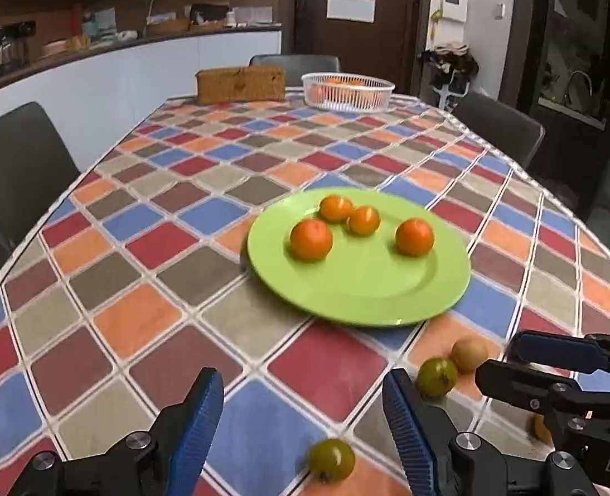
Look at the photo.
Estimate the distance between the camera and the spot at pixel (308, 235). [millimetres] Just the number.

308

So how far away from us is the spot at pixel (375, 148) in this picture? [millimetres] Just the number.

614

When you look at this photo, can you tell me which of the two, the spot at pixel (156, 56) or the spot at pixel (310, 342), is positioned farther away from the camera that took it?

spot at pixel (156, 56)

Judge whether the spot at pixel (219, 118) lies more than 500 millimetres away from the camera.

Yes.

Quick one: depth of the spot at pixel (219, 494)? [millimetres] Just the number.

155

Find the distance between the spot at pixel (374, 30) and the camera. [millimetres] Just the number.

2049

